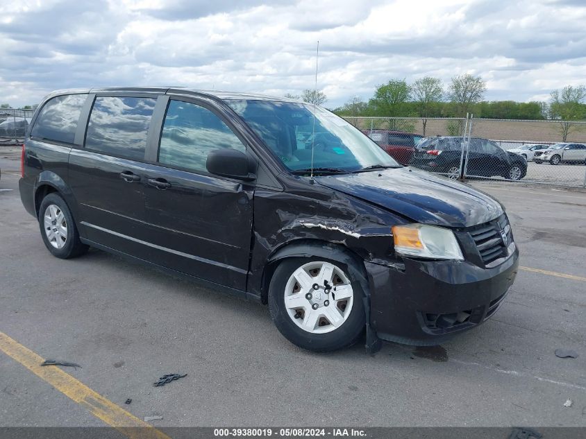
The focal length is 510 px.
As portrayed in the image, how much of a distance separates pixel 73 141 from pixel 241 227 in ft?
8.33

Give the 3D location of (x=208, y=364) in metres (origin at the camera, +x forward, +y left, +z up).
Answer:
(3.44, 0.57, -0.97)

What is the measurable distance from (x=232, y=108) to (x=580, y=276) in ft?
13.7

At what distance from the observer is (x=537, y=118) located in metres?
46.2

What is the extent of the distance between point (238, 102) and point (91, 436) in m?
2.68

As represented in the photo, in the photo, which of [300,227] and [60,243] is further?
[60,243]

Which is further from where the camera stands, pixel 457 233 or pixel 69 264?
pixel 69 264

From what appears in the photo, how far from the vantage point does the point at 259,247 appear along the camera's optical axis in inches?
148

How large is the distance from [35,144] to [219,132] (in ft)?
9.49

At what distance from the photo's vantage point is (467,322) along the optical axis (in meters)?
3.36

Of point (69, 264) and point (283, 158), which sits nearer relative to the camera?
point (283, 158)

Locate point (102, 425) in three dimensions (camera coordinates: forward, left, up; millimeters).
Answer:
(2749, 1022, -1106)

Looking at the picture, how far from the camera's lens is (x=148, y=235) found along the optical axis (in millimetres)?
4528

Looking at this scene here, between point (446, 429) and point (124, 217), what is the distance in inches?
129

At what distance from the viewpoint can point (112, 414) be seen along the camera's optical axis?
112 inches

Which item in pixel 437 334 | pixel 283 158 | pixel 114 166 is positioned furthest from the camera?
pixel 114 166

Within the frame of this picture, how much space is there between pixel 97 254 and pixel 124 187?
1634 mm

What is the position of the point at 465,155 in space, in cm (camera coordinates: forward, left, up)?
(1653, -556, 206)

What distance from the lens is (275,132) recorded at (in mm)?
4086

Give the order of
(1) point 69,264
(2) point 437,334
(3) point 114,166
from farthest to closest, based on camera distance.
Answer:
(1) point 69,264 → (3) point 114,166 → (2) point 437,334

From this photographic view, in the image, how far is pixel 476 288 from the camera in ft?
10.6

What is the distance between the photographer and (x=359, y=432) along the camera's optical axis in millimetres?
2744

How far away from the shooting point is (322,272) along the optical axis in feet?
11.4
